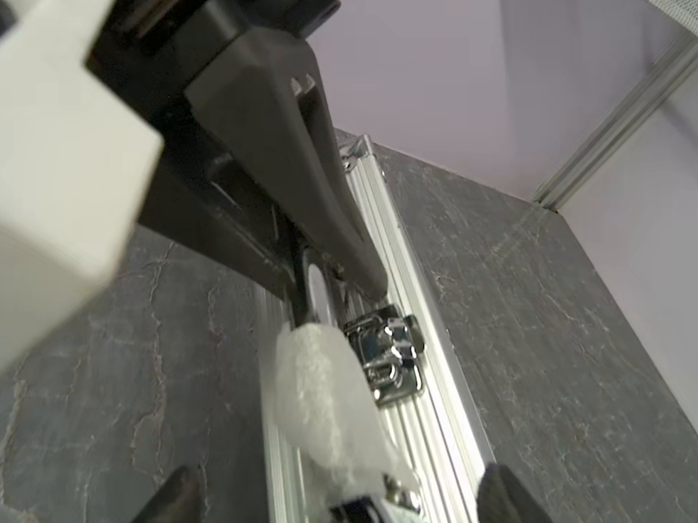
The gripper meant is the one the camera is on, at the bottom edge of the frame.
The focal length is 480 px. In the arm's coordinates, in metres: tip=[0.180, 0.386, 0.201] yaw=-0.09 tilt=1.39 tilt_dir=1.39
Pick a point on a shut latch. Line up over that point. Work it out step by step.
Shut latch: pixel (388, 357)
Spot straight below the gripper: (338, 497)
Error right in the picture ≈ 0.017 m
Error up in the picture ≈ 0.042 m
Picture right, in the arm's axes = (cos(yaw), sin(yaw)) = (cos(-0.09), sin(-0.09)) = (0.996, -0.090)
Picture up, in the arm's axes = (-sin(yaw), cos(yaw)) = (0.090, 0.996)
Move = error right · picture right + error up · picture up = 0.017 · (0.996, -0.090) + 0.042 · (0.090, 0.996) = (0.021, 0.040) m
Goal = tip + move = (0.180, 0.386) + (0.021, 0.040) = (0.201, 0.426) m
Distance to move = √(0.021² + 0.040²) = 0.045 m
Lined up before moving (within 0.02 m)? 0.045 ≥ 0.02, so no
